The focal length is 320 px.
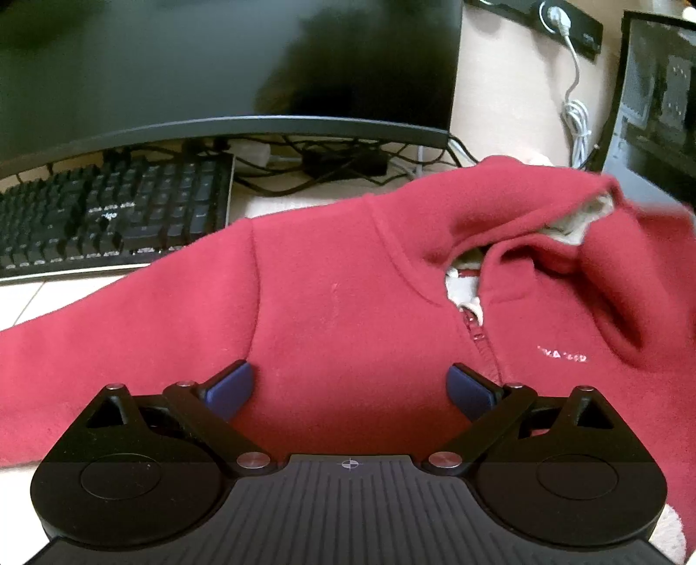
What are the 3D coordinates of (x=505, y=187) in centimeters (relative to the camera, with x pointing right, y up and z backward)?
(10.3, 6.1, -19.4)

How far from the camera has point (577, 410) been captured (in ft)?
0.227

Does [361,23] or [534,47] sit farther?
[534,47]

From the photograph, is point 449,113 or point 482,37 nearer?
point 449,113

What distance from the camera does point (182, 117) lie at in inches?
8.32

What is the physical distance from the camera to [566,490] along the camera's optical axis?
4.1 centimetres

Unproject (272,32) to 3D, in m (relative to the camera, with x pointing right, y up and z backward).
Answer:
(-0.057, 0.184, -0.187)

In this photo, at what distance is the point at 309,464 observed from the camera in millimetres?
60

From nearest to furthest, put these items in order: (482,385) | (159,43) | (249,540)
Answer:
(249,540), (482,385), (159,43)

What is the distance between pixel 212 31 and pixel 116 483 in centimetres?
27.0

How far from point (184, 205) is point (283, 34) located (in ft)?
0.494

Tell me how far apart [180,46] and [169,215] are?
0.447 feet

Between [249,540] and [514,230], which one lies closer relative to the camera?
[249,540]

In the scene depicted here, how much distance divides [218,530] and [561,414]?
8.4 centimetres

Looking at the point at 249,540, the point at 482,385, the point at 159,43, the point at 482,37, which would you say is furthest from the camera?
the point at 482,37

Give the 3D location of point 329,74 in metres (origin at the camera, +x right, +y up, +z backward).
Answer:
(-0.015, 0.157, -0.214)

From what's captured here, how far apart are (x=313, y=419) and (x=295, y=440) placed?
0.012m

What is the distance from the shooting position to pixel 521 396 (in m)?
0.085

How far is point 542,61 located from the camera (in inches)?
13.90

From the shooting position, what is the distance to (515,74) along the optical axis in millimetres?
370

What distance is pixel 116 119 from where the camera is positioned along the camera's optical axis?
0.639ft

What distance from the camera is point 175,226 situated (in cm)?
20.7

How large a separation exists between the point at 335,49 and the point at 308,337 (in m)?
0.208
